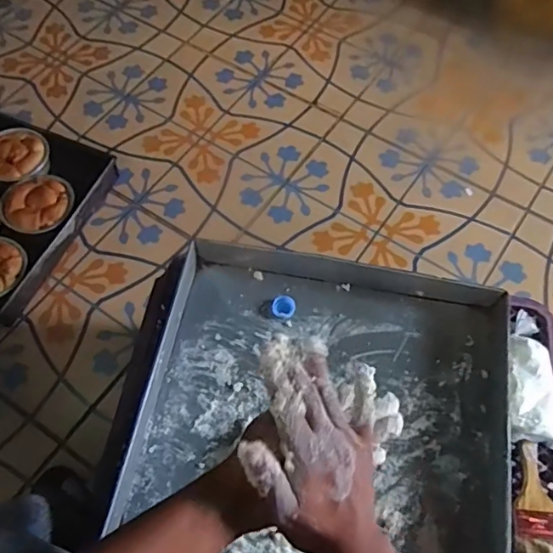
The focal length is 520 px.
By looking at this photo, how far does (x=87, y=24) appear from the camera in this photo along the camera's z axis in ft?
4.92

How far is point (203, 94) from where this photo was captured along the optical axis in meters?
1.39

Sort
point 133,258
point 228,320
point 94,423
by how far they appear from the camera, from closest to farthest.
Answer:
point 228,320 < point 94,423 < point 133,258

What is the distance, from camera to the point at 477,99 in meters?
1.39

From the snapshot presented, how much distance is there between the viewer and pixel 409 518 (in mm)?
632

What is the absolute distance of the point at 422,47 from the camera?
1.58 metres

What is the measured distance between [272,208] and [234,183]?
0.12 m

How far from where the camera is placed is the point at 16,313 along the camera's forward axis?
3.427ft

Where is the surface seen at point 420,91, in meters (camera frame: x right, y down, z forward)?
(0.378, -0.478, 1.447)

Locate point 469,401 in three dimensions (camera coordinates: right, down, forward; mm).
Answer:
(263, 175, 710)

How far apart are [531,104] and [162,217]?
958 millimetres

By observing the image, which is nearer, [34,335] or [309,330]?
[309,330]

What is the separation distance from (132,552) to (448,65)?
1.51 metres

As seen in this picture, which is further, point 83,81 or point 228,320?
point 83,81

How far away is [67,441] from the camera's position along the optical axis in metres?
0.95

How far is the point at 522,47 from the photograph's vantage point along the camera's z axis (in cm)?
152.3

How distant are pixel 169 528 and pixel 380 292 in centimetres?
50.9

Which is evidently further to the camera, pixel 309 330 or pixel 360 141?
pixel 360 141

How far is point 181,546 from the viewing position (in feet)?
1.21

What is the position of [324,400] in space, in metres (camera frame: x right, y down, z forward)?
(0.040, 0.106, 0.430)

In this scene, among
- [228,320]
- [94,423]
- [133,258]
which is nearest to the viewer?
[228,320]

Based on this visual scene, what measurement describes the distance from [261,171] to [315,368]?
0.89 meters

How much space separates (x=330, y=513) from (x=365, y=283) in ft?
1.49
